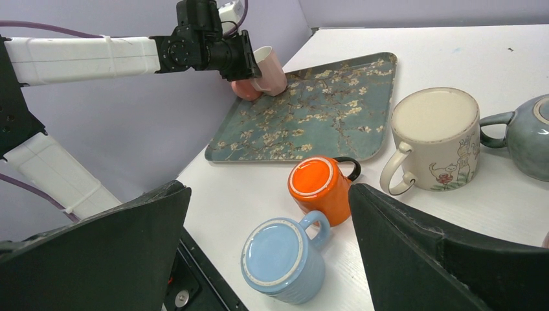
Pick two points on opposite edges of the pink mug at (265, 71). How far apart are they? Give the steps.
Real size ≈ 12.7 cm
Endpoints: (256, 50), (275, 95)
Size in the image = √((275 − 256)² + (95 − 50)²) = 49 px
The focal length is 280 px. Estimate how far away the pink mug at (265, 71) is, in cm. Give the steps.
Distance from the camera = focal length × real size ÷ size in the image = 280 × 12.7 ÷ 49 = 72.6 cm
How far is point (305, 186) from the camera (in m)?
0.41
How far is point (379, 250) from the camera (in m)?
0.11
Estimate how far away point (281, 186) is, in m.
0.55
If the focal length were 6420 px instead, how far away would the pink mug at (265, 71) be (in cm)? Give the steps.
Distance from the camera = focal length × real size ÷ size in the image = 6420 × 12.7 ÷ 49 = 1664.0 cm
